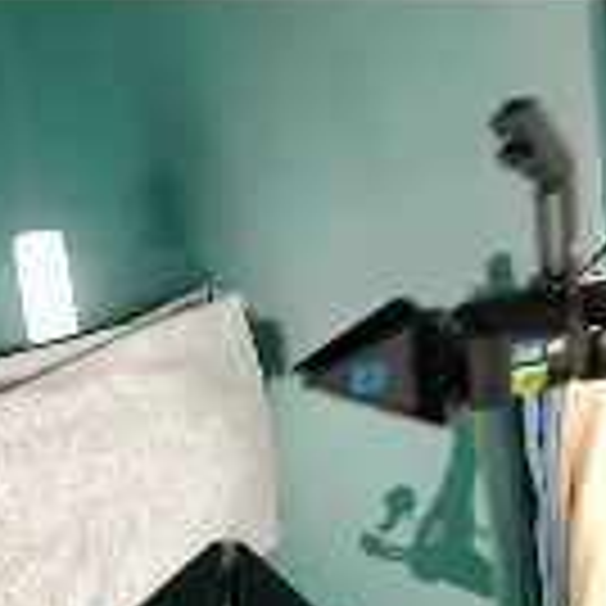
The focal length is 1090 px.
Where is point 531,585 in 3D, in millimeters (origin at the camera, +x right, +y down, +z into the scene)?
(179, 221, 850)

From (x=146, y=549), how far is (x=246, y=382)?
110 mm

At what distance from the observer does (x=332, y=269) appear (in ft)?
2.138

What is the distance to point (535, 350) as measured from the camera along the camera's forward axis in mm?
529

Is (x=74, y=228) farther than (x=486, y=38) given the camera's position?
No

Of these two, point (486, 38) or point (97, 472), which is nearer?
point (97, 472)

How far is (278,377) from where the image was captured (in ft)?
1.982

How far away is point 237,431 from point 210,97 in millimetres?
175

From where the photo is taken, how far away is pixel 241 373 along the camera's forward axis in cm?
57.0

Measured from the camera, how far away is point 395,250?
2.332 feet

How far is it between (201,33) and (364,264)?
7.22 inches

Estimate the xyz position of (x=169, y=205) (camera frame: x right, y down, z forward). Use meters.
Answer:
(-0.066, -0.048, 0.541)

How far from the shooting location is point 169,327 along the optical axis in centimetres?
52.2

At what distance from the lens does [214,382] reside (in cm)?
55.2

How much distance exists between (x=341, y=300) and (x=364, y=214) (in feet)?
0.199

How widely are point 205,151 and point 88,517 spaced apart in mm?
200

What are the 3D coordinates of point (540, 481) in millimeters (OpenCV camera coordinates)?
(186, 141, 861)

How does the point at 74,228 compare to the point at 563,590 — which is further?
the point at 563,590

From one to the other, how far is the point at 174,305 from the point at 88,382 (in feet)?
0.222

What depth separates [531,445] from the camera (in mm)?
856

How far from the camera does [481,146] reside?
0.816 meters
